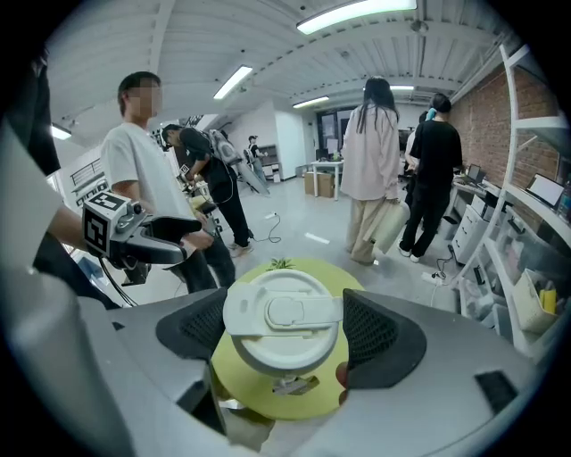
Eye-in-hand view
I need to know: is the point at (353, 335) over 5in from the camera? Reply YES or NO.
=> NO
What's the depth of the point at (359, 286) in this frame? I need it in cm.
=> Its depth is about 40.2cm.
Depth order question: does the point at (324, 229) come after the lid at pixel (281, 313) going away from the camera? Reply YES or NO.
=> YES
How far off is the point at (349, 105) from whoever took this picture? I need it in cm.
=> Depth: 363.8cm.
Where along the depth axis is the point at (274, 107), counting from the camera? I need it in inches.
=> That's 135.2in.
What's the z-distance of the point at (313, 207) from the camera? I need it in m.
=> 2.520m or so.
